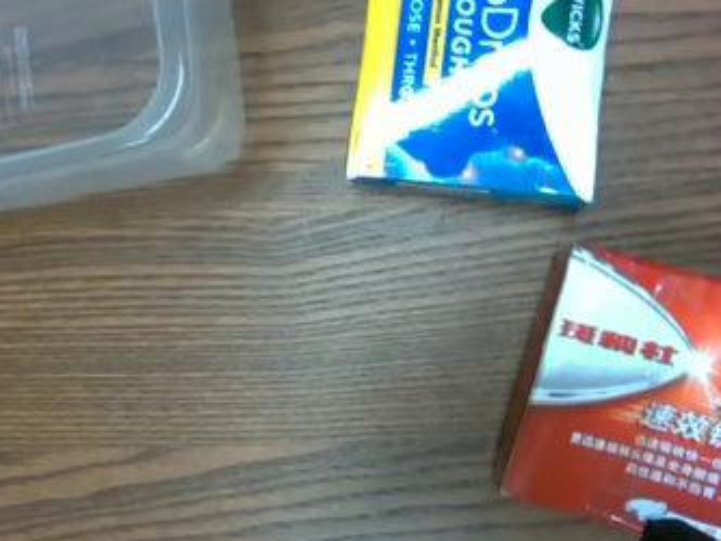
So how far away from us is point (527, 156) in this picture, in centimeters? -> 24
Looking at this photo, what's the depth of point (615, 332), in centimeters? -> 23
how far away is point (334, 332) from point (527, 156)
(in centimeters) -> 10
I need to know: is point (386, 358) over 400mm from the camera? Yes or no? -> No
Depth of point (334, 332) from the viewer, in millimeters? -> 275
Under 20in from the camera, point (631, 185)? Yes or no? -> Yes
